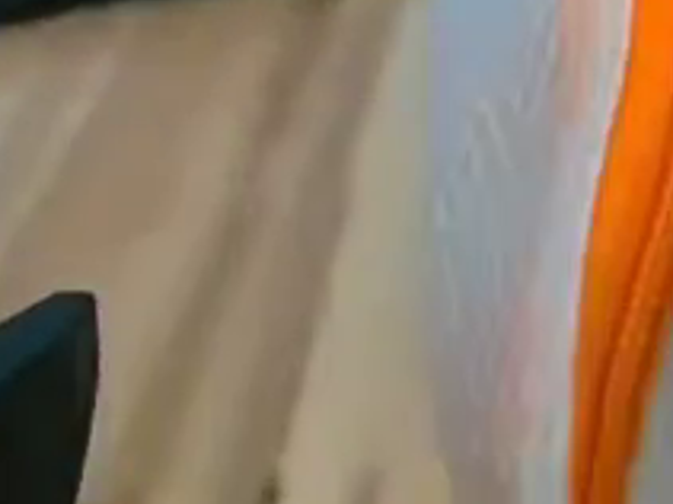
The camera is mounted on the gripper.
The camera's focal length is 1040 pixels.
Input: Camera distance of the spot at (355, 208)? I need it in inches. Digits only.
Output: 15.1
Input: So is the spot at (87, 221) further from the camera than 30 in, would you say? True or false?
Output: false
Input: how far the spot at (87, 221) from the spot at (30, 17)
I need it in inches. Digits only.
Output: 8.4
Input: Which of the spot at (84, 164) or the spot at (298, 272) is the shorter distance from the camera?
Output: spot at (298, 272)
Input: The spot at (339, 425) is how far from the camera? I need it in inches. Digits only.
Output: 12.4
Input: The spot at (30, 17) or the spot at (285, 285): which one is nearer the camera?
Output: spot at (285, 285)
